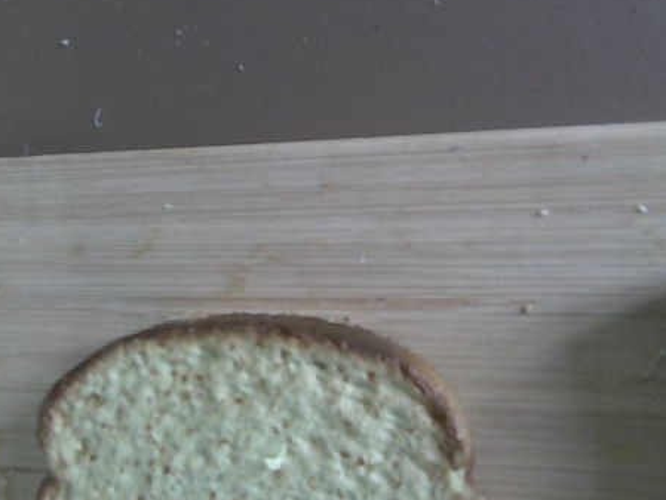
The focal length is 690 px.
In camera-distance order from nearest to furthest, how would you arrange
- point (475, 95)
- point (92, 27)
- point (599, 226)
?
point (599, 226), point (475, 95), point (92, 27)

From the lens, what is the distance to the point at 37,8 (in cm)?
19.9

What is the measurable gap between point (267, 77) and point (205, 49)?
20mm

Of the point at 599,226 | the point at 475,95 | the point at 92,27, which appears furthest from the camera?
the point at 92,27

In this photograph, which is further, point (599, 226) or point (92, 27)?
point (92, 27)

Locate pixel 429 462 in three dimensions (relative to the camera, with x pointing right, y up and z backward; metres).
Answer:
(0.021, -0.045, -0.147)

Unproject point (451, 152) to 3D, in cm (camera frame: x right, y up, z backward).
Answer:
(2.8, 2.3, -15.8)

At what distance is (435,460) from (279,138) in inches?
3.60

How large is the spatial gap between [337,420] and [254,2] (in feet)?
0.37

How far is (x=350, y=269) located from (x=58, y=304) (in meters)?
0.08

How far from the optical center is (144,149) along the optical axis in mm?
195

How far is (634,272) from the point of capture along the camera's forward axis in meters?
0.15

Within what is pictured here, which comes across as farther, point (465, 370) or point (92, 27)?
point (92, 27)

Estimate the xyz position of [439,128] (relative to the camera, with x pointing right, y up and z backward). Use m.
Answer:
(0.027, 0.031, -0.175)

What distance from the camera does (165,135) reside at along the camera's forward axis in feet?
0.63

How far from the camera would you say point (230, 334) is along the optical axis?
15.7 centimetres

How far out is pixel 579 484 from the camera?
0.16 m

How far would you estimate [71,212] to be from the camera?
0.18 meters

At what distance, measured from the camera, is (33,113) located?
20.2cm

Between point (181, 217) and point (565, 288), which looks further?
point (181, 217)

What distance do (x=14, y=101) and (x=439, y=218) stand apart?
0.433 feet

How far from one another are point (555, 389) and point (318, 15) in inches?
4.37

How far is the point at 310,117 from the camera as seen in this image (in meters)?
0.18
